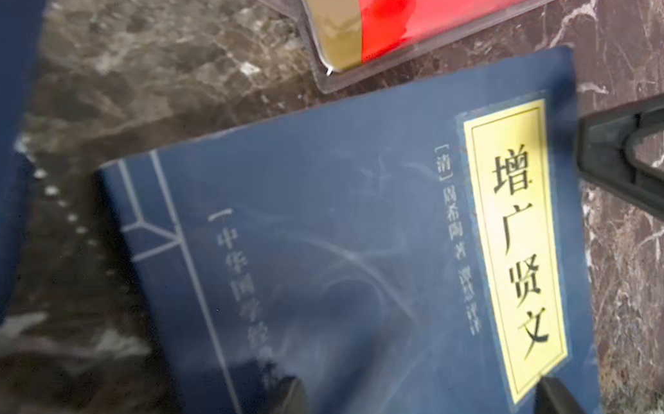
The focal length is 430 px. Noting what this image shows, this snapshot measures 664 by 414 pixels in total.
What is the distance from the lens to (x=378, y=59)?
135mm

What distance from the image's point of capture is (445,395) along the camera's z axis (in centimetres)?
12.5

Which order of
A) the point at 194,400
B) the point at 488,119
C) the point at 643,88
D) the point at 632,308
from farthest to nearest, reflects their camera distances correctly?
the point at 643,88 → the point at 632,308 → the point at 488,119 → the point at 194,400

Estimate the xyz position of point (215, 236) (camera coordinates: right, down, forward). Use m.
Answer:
(-0.023, 0.005, 0.097)

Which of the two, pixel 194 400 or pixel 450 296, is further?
pixel 450 296

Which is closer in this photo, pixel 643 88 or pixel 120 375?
pixel 120 375

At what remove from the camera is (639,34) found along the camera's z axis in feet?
0.858

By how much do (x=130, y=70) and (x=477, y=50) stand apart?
124mm

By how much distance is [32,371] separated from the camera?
0.303 ft

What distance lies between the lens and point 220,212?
0.319ft

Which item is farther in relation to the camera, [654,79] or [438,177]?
[654,79]

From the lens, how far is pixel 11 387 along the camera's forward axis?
9.1cm

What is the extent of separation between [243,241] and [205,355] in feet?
0.073

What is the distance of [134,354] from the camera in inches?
3.96

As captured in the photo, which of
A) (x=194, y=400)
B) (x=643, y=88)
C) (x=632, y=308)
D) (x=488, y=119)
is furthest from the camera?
(x=643, y=88)

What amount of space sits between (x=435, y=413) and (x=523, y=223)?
0.059 meters

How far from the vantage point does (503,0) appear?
0.531 ft

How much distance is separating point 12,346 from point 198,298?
0.030 meters

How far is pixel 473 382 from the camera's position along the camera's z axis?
0.130 m

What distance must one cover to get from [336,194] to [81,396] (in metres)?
0.060

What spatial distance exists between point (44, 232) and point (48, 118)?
0.020m

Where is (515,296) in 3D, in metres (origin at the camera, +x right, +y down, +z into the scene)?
(0.060, 0.027, 0.136)

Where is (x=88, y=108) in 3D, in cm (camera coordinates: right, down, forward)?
(-4.8, -1.9, 9.7)
